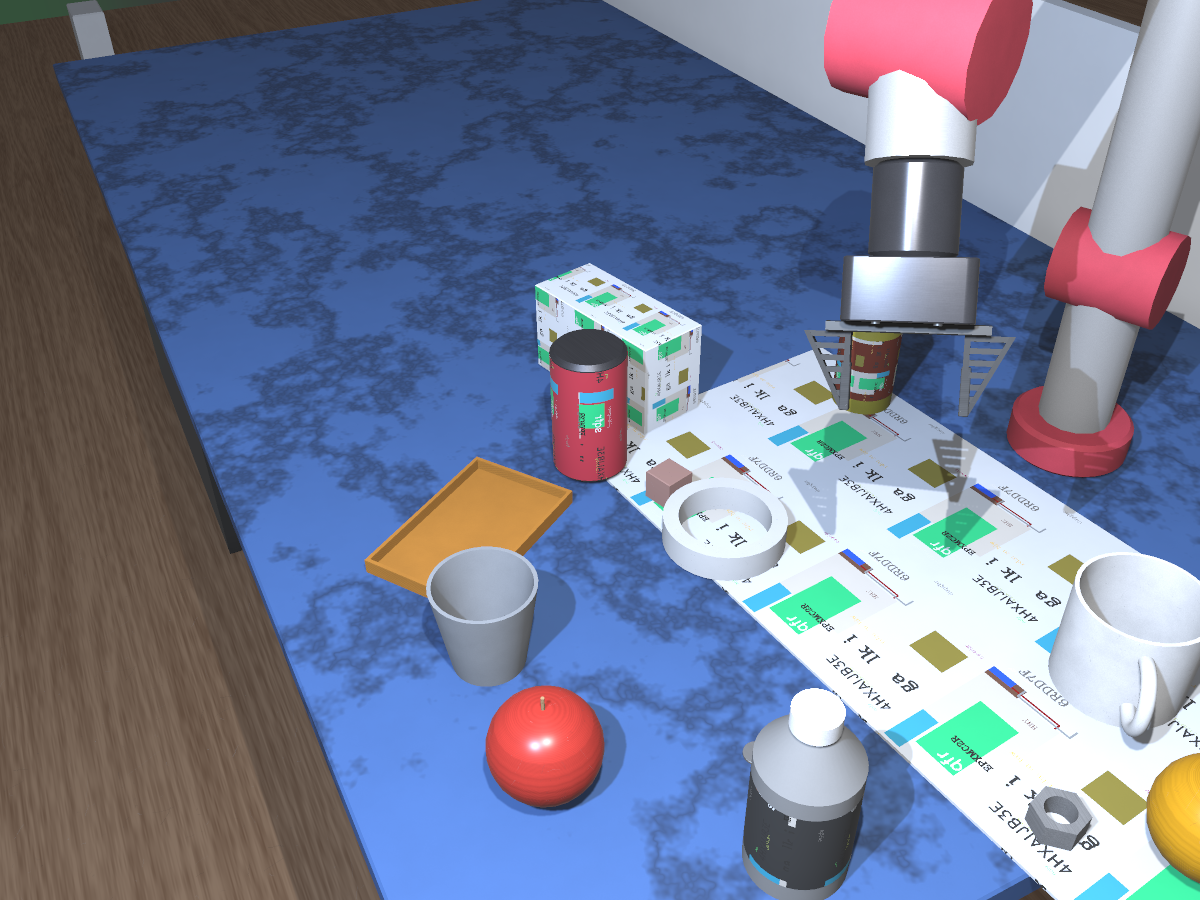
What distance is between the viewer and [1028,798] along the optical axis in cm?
74.6

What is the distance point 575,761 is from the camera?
71.0 cm

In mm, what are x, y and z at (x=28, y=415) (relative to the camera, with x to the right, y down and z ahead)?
(-1136, -69, 2287)

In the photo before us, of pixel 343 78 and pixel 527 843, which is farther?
pixel 343 78

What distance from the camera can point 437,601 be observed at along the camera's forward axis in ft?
2.679

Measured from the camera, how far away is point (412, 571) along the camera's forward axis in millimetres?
922

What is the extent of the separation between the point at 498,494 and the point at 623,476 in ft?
0.367

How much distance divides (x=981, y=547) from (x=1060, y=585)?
0.067 metres

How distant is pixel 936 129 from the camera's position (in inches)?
24.46

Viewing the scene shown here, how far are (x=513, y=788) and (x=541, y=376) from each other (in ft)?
1.715

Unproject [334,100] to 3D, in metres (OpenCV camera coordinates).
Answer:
(-0.412, -0.542, 1.783)

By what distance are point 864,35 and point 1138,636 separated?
1.620 ft

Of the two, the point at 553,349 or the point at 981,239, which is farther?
the point at 981,239

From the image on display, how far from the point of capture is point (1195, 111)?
83.8cm

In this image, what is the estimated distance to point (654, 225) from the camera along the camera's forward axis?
4.676 ft

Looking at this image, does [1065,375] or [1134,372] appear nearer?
[1065,375]

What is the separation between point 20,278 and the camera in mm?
2744
